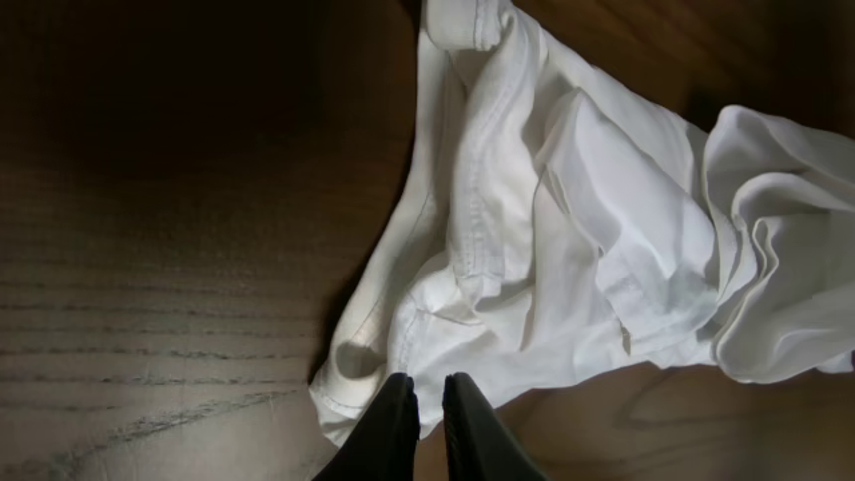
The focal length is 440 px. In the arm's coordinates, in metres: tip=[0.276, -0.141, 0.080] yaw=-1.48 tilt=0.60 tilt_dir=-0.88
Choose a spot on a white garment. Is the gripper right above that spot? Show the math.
White garment: pixel (609, 241)
Where the gripper would land: (315, 297)
Error right in the picture ≈ 0.111 m
Error up in the picture ≈ 0.022 m
Picture right, in the arm's axes = (cos(yaw), sin(yaw)) = (cos(-1.48), sin(-1.48)) = (0.091, -0.996)
Picture up, in the arm's axes = (-sin(yaw), cos(yaw)) = (0.996, 0.091)
Move = error right × picture right + error up × picture up = 0.111 × (0.091, -0.996) + 0.022 × (0.996, 0.091) = (0.032, -0.109) m
New position = tip + move = (0.276, -0.141) + (0.032, -0.109) = (0.308, -0.250) m
Length of the move = √(0.032² + (-0.109)²) = 0.114 m
Lined up (within 0.02 m)? 0.114 ≥ 0.02, so no
